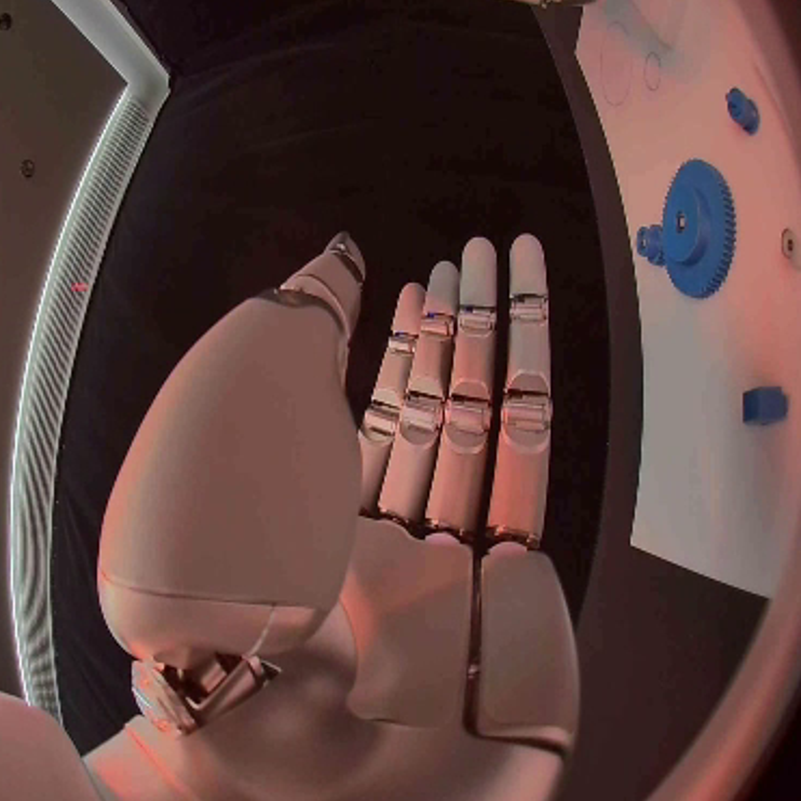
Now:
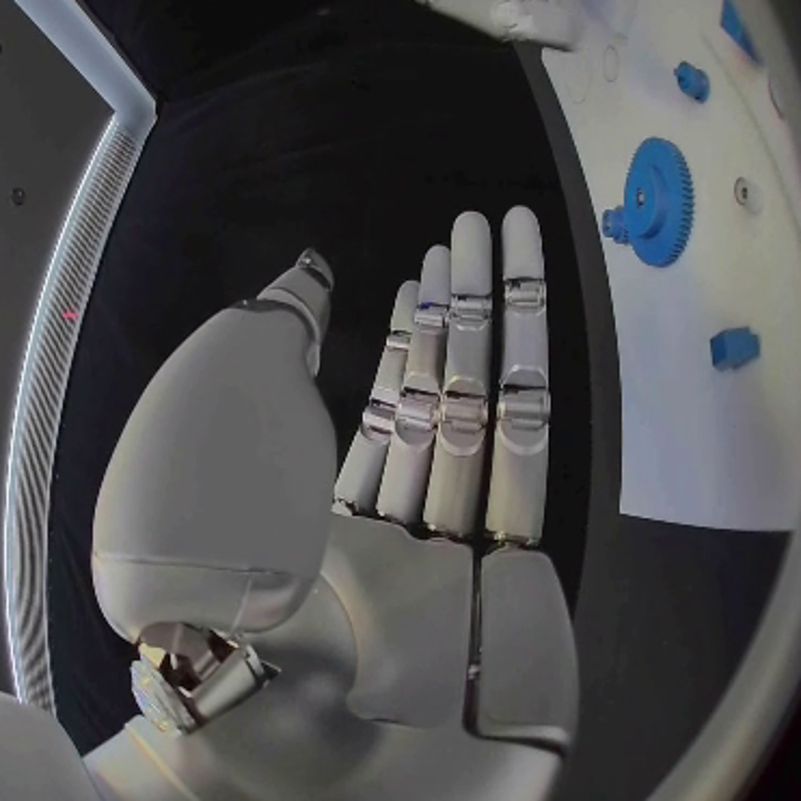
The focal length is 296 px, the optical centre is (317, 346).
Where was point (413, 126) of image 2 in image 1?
[434, 111]
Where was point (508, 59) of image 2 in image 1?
[539, 50]
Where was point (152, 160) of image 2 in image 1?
[165, 133]
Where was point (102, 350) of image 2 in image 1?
[110, 324]
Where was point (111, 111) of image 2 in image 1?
[123, 83]
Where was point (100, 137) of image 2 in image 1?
[111, 110]
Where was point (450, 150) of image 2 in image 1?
[471, 138]
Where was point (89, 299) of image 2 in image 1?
[98, 271]
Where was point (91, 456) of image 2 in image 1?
[97, 429]
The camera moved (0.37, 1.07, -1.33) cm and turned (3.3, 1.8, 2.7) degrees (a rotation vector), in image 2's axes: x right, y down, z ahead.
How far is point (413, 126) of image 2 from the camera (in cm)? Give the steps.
In image 1: (434, 111)
Lens distortion: too large to triangulate
Estimated depth ≈ 70.1 cm
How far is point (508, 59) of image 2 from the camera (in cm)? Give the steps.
In image 1: (539, 50)
Lens distortion: too large to triangulate
Estimated depth ≈ 64.4 cm
